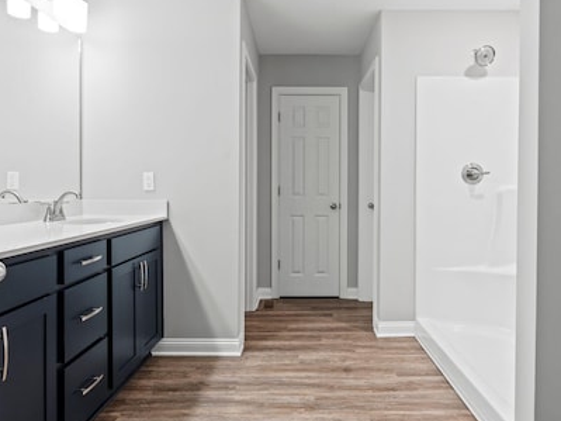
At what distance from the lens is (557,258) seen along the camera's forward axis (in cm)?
176

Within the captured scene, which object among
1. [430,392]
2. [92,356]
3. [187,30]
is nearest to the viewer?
[92,356]

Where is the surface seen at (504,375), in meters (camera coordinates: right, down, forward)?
(1.23, 0.90, 3.05)

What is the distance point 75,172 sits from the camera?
3.50m

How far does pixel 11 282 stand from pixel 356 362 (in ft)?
7.35

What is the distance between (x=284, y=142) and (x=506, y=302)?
2.51 meters

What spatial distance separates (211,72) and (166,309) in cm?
153

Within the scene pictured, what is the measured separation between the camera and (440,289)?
13.0 ft

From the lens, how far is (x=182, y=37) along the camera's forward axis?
355 centimetres

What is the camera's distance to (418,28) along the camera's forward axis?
153 inches

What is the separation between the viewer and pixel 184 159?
358 centimetres

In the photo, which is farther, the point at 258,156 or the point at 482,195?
the point at 258,156

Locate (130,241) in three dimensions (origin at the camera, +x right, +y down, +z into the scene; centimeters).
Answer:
(-78, 16, 297)

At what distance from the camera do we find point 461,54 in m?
3.88

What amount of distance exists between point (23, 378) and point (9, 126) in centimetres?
137

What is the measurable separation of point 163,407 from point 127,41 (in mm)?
2211

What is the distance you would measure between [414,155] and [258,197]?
1.86 m

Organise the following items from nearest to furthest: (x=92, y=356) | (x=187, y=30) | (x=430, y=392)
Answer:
(x=92, y=356) → (x=430, y=392) → (x=187, y=30)

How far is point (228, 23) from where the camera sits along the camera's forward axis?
354cm

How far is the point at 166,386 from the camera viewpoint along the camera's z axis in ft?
9.99

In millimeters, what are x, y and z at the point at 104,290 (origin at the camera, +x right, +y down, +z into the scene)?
(-804, 366, 2626)

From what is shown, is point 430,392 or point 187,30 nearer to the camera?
point 430,392

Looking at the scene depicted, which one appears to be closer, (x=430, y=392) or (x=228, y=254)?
(x=430, y=392)
